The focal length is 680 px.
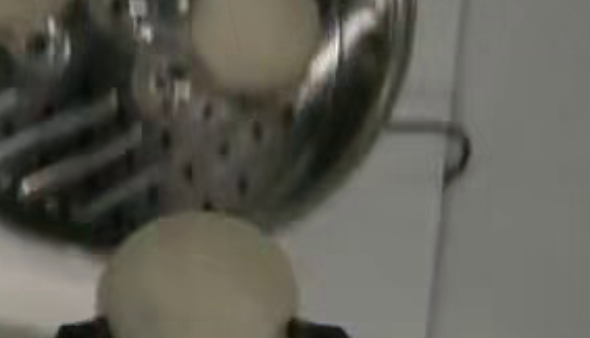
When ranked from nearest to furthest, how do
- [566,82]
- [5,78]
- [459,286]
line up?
[5,78], [459,286], [566,82]

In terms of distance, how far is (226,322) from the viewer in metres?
0.21

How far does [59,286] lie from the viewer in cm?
29.1

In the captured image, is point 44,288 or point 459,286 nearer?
point 44,288

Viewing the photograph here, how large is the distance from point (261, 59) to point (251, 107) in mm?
36

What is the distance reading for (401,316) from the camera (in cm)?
59.1

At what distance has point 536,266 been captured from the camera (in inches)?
24.03

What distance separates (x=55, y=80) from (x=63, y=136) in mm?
32

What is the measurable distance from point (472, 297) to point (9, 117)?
40.0cm

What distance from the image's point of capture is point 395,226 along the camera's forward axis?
60.1cm

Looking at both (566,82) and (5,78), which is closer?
(5,78)

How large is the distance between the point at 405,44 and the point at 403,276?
28.4 cm

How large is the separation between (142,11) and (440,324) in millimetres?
358

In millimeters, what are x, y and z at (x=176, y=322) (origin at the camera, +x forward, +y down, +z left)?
(207, 47, 37)

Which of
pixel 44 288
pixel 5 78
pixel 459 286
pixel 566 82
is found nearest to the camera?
pixel 44 288

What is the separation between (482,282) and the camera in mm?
589

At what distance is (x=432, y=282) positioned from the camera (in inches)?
23.81

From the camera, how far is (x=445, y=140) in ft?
2.08

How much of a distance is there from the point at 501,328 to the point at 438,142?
162 mm

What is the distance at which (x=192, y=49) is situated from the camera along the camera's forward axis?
0.38 m

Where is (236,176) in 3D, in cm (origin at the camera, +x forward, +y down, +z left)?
(39.2, 0.4, 3.4)

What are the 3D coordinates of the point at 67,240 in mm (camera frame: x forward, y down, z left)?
(286, 31, 99)

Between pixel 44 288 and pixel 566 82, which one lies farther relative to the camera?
pixel 566 82
